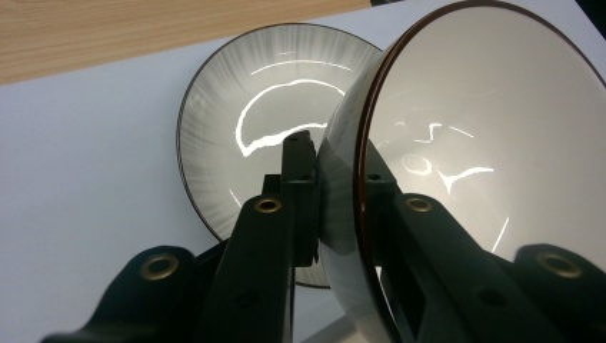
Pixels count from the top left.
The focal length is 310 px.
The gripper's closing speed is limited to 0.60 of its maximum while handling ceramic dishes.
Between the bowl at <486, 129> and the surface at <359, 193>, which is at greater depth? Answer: the bowl at <486, 129>
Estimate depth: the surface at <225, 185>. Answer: 19.6 cm
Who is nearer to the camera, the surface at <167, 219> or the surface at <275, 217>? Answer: the surface at <275, 217>
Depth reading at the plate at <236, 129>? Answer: 21.3 cm
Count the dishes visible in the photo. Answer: There are two dishes.
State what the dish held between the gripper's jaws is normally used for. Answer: It is normally used for holding or serving food.
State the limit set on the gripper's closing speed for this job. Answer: The closing speed is limited to 0.60 of the gripper's maximum.
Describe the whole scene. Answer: A black gripper holds a pale, glossy bowl with a brown rim, tipped on its side. Behind it, a pale dish with a dark rim rests on a white surface. A strip of light wood shows at the top left.
